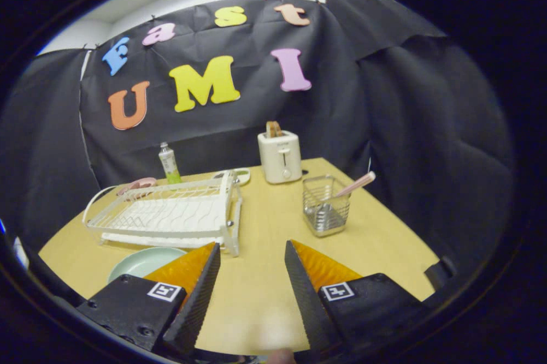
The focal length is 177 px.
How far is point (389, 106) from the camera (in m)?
0.60
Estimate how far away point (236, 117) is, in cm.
84.4
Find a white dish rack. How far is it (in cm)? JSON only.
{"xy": [168, 214], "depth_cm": 44.6}
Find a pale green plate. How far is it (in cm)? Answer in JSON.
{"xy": [143, 260], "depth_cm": 25.5}
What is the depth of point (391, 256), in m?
0.20
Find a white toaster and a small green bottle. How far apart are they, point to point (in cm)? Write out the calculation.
White toaster: pixel (279, 155), depth ≈ 55.3 cm
Small green bottle: pixel (168, 163), depth ≈ 63.4 cm
Gap in the image plane ≈ 41.8 cm
Depth gap = 63.4 − 55.3 = 8.1 cm
Total distance = √(gap in the image plane² + depth gap²) = √(41.8² + 8.1²) = 42.6 cm
